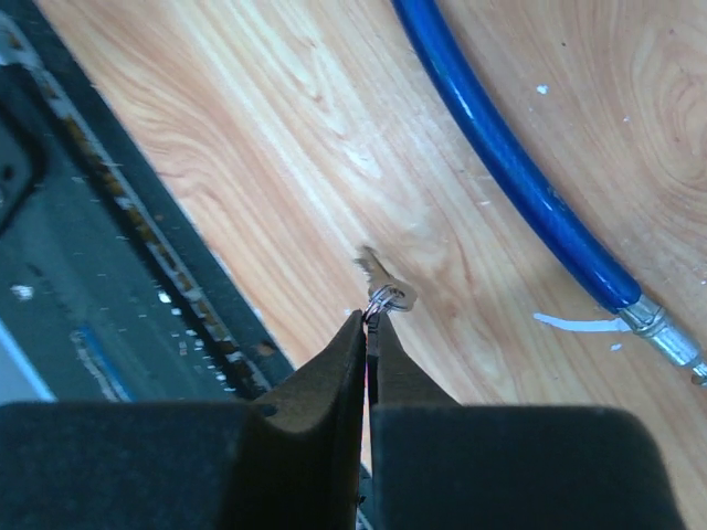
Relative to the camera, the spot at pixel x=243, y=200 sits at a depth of 19 cm.
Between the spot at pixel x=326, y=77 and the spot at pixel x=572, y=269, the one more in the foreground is the spot at pixel x=572, y=269.
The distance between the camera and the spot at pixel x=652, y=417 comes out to 14 cm.
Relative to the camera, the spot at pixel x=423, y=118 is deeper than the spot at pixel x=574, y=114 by 2 cm.
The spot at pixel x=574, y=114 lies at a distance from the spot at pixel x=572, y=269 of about 5 cm.
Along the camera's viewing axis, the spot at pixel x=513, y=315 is 16 cm out.
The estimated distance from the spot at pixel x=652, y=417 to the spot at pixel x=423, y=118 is 12 cm.
